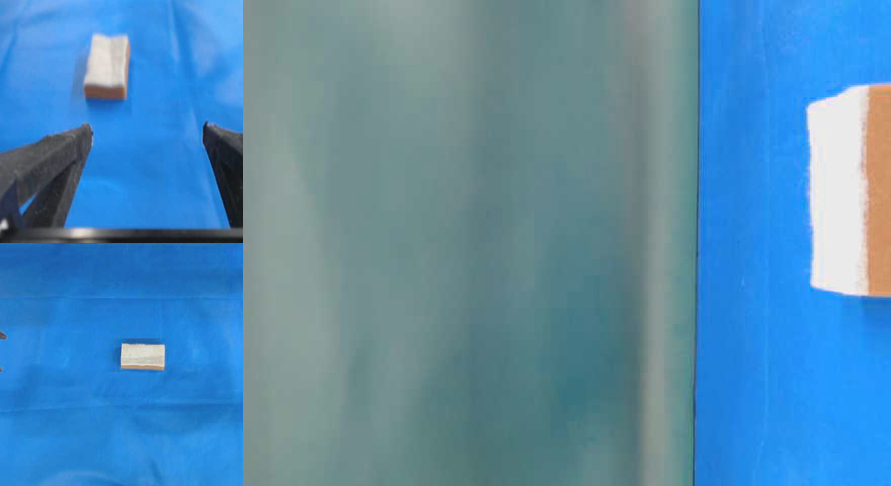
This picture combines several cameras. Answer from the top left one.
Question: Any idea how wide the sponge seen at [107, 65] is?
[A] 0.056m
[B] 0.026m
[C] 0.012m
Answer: A

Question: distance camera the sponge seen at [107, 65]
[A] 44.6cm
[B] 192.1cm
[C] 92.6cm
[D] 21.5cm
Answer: A

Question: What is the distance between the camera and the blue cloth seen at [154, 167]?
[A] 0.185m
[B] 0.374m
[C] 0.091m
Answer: B

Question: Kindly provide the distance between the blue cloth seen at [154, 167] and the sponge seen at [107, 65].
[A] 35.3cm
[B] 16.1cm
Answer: B

